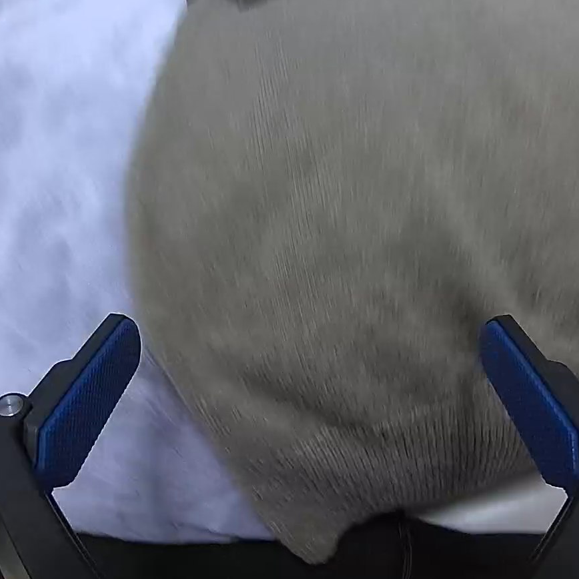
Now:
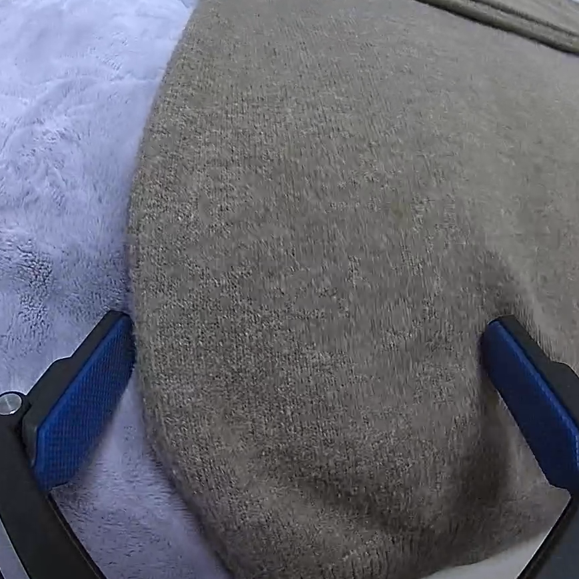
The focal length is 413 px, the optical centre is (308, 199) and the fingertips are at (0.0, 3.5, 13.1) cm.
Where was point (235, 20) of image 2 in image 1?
[205, 53]
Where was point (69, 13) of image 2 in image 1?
[75, 85]
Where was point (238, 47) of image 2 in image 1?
[207, 80]
